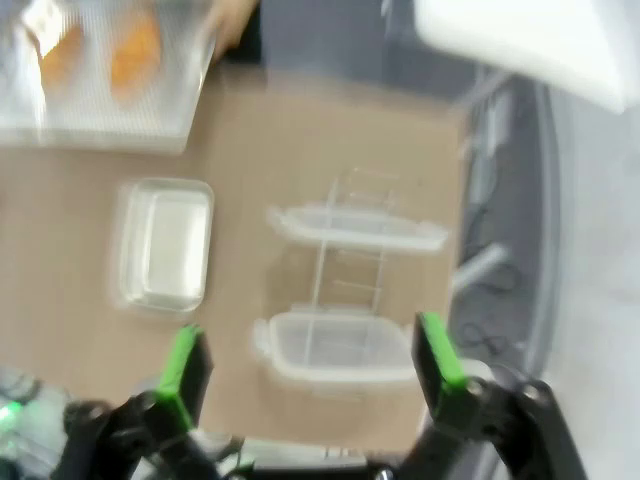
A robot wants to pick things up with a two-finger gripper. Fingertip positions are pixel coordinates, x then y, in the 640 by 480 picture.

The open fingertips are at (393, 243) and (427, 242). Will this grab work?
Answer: No

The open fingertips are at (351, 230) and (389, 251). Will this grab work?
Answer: No

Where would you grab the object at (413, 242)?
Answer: [[378, 255], [379, 227]]

